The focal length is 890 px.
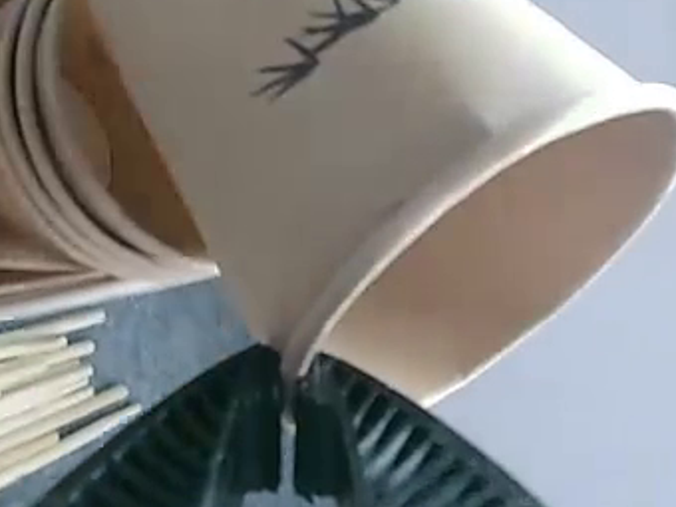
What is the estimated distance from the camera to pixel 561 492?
441mm

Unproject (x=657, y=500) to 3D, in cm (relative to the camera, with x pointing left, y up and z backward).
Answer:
(-14.4, -11.1, -40.8)

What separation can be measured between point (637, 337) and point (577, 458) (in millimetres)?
74

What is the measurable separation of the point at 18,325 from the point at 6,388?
24 mm

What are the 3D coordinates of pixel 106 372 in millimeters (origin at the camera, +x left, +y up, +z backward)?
(95, -49, -377)

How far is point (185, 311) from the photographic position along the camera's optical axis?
16.16 inches

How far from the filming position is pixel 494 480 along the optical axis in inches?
3.95

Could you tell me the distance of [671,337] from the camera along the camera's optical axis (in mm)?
380

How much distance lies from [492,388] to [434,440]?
351 millimetres

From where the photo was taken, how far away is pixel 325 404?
0.379 ft

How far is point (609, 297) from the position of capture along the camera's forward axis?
394 millimetres

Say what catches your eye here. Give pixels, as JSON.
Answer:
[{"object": "paper cup", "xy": [342, 114]}]

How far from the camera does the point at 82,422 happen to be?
0.37m

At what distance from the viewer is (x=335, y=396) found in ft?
0.38
